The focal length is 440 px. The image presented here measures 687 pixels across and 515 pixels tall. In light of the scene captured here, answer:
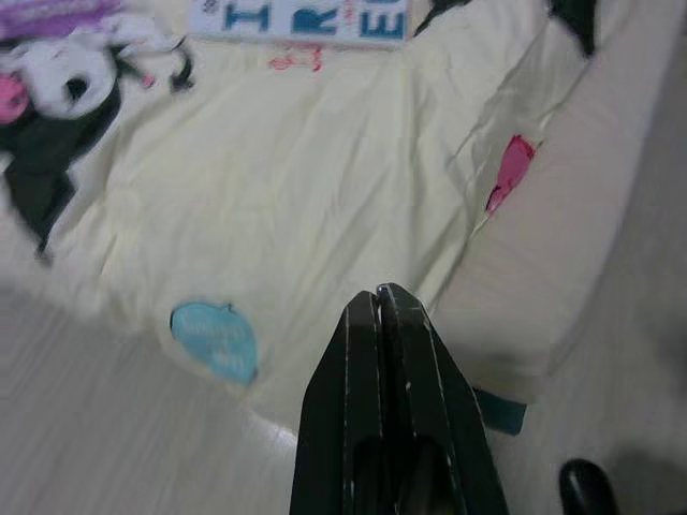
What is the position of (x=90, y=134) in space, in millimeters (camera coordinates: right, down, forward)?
(-211, -100, 348)

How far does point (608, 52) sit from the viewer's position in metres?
0.433

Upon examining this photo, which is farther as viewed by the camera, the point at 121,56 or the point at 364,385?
the point at 121,56

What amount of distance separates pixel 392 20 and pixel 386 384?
40.2cm

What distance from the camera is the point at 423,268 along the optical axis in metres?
0.339

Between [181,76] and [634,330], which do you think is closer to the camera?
[181,76]

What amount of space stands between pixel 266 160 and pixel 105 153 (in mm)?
130

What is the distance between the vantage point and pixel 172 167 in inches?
13.35

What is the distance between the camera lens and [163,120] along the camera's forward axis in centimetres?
34.6

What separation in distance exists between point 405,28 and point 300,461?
414 millimetres

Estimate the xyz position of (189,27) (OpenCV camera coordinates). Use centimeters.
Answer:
(-14.7, -20.7, 38.7)

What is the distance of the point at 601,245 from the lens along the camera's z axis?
0.384 meters

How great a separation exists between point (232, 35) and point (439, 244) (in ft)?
0.856

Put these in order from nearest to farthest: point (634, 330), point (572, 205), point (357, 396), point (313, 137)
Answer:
point (357, 396), point (313, 137), point (572, 205), point (634, 330)

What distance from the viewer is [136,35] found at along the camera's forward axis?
1.223ft

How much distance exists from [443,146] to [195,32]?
24.5cm

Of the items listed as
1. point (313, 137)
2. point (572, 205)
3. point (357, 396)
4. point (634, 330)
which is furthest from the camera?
point (634, 330)

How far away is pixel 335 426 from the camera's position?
6.8 centimetres

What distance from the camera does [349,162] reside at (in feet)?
1.082

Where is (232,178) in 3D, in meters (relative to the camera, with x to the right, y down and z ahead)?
(-0.093, -0.062, 0.335)

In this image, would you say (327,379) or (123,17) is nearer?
(327,379)

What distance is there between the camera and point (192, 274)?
0.348 meters

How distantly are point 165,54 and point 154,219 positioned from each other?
0.143 metres
